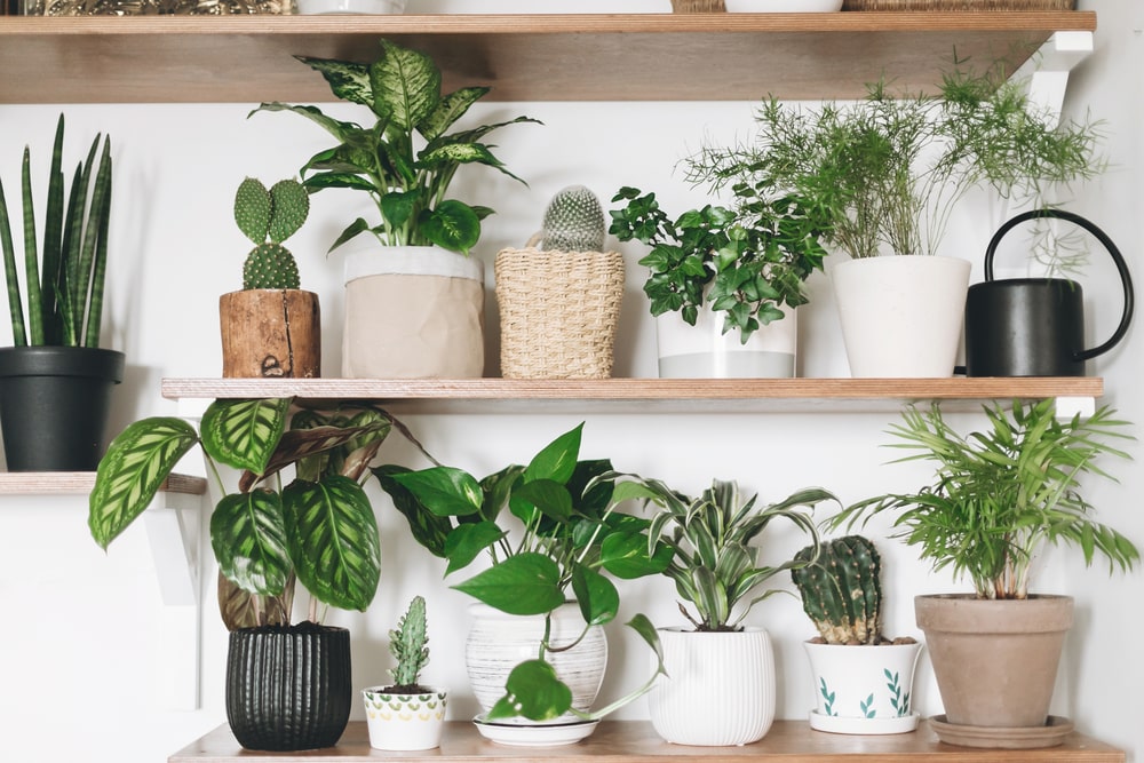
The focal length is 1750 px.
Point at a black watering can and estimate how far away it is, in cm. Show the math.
Position in the image: (1034, 316)
Endpoints: (966, 371), (1119, 251)
Size in pixels = √((1119 - 966)² + (371 - 251)²) = 194 px
True size ≈ 19.0 cm
Depth = focal length × true size / size in pixels = 1750 × 19.0 / 194 = 171.4 cm
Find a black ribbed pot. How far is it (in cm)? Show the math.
Position in the image: (288, 686)
Endpoints: (243, 746), (334, 628)
Size in pixels = √((334 - 243)² + (746 - 628)²) = 149 px
True size ≈ 14.3 cm
Depth = focal length × true size / size in pixels = 1750 × 14.3 / 149 = 168.0 cm
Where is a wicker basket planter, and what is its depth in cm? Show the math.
Position in the image: (558, 312)
Endpoints: (549, 378), (565, 252)
Size in pixels = √((565 - 549)² + (378 - 252)²) = 127 px
True size ≈ 12.5 cm
Depth = focal length × true size / size in pixels = 1750 × 12.5 / 127 = 172.2 cm
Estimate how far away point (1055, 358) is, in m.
1.70
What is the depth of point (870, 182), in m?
1.75
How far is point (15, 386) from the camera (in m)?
1.74
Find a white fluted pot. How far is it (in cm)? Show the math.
Position in the image: (714, 688)
Endpoints: (651, 720), (773, 657)
Size in pixels = √((773 - 651)² + (720 - 657)²) = 137 px
True size ≈ 13.3 cm
Depth = focal length × true size / size in pixels = 1750 × 13.3 / 137 = 169.9 cm
